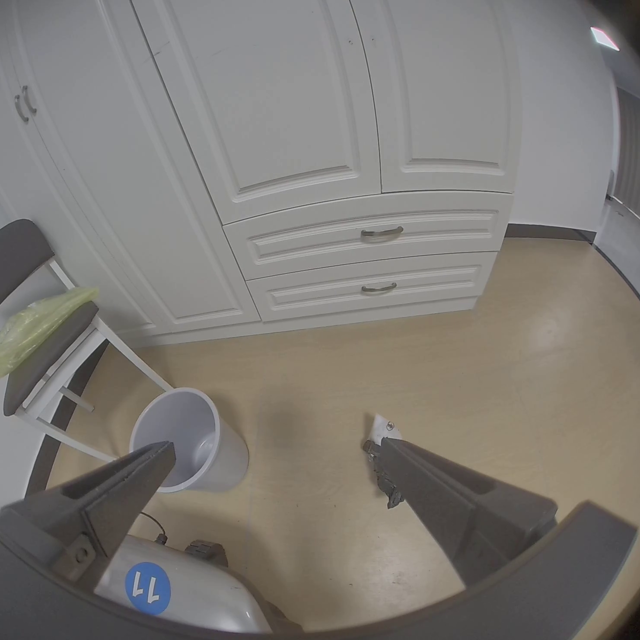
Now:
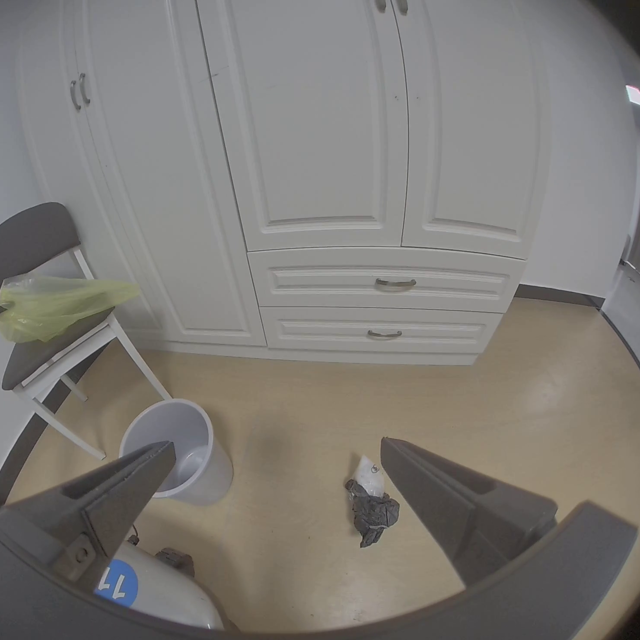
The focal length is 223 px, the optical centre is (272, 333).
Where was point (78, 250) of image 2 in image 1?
[53, 262]
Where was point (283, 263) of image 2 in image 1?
[262, 231]
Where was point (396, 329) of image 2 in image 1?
[390, 281]
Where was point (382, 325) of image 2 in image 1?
[375, 279]
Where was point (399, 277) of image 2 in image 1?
[385, 225]
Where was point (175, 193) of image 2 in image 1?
[138, 180]
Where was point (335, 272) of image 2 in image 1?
[317, 231]
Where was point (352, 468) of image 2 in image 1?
[367, 429]
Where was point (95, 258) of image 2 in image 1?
[72, 266]
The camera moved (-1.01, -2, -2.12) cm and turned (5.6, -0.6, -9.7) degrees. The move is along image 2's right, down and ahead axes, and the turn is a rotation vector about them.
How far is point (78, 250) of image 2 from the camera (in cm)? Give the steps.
Same point in image 1: (53, 262)
Lens distortion: too large to triangulate
Estimated depth ≈ 63.9 cm
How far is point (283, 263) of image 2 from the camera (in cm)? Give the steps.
Same point in image 1: (262, 231)
Lens distortion: small
Corrected for the turn = (262, 231) rotated by (-5.6, 0.6, 9.7) degrees = (280, 256)
Shift in y = 256 − 263 = -7 px, too small to triangulate
Estimated depth ≈ 58.2 cm
